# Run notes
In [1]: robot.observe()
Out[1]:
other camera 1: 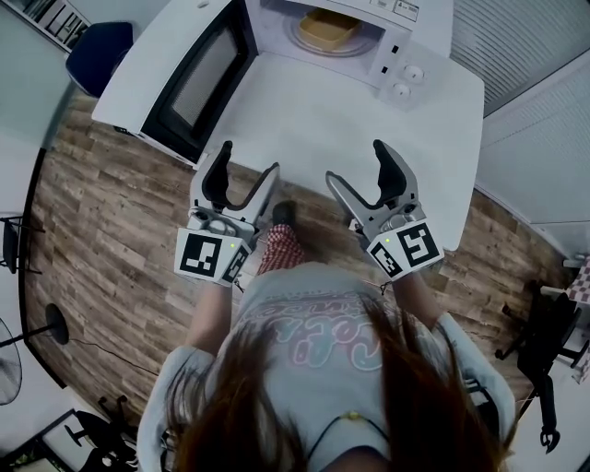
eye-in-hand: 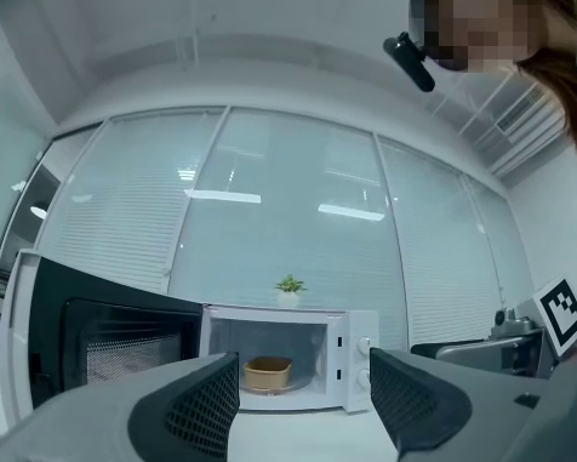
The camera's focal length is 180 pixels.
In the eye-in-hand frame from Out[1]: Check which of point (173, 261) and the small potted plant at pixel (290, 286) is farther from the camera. point (173, 261)
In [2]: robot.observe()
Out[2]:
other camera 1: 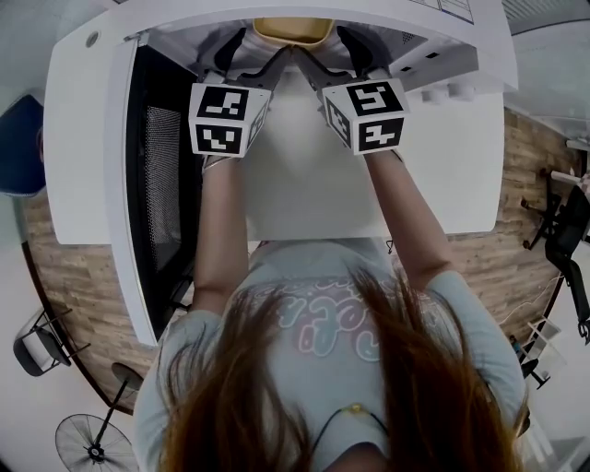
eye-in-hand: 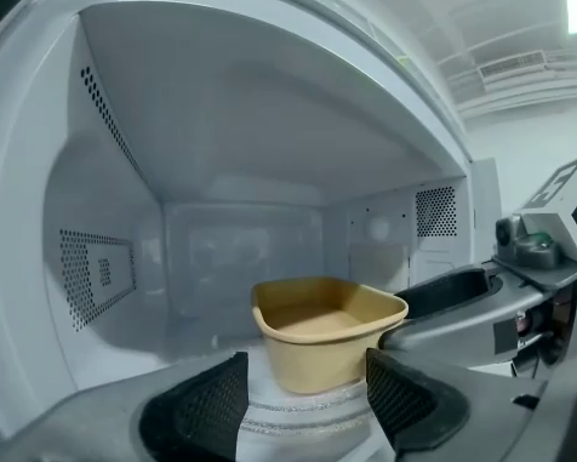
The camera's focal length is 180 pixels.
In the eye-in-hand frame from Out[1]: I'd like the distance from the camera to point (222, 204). 84.7cm
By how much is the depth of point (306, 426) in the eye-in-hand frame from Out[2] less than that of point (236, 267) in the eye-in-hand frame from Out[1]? 65.6cm
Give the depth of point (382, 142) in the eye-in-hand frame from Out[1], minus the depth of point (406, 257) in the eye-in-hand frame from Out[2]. 107.8cm
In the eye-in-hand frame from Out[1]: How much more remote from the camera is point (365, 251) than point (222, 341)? 29.7cm
